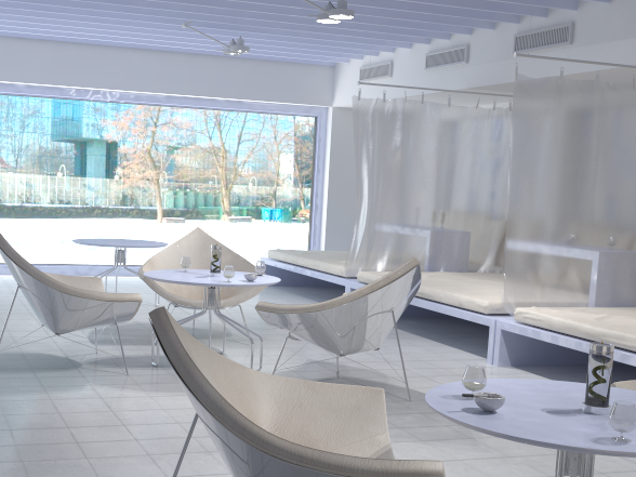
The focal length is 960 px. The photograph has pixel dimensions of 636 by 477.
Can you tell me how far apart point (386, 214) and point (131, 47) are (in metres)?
3.60

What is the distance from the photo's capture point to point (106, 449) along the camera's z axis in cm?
380

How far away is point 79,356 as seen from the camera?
5.73 m

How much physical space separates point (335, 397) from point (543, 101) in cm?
376

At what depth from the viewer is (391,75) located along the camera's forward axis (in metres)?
9.87

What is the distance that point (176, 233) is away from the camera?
40.6ft

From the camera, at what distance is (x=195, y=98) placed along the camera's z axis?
1066 cm

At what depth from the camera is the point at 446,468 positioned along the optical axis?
152 inches

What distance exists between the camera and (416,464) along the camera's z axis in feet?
7.44

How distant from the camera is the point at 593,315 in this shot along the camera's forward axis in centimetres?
595

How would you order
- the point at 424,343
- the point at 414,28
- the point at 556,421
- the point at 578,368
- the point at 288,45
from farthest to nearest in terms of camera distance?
1. the point at 288,45
2. the point at 414,28
3. the point at 424,343
4. the point at 578,368
5. the point at 556,421

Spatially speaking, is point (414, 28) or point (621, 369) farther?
point (414, 28)

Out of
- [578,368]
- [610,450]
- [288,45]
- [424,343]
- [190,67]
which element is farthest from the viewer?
[190,67]

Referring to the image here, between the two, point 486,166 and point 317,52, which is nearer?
point 486,166

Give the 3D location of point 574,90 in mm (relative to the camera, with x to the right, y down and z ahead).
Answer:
(1643, -946, 6401)

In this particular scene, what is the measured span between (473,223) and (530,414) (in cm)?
624

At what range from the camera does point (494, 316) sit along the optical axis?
6.43m

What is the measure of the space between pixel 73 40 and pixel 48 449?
6968 mm

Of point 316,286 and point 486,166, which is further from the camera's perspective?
point 316,286

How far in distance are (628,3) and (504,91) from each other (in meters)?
2.01

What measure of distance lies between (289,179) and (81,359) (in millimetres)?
7533

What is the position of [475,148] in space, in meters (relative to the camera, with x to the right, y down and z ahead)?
(1.38, -0.79, 8.68)

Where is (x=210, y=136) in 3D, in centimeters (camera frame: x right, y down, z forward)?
(-140, -131, 1246)
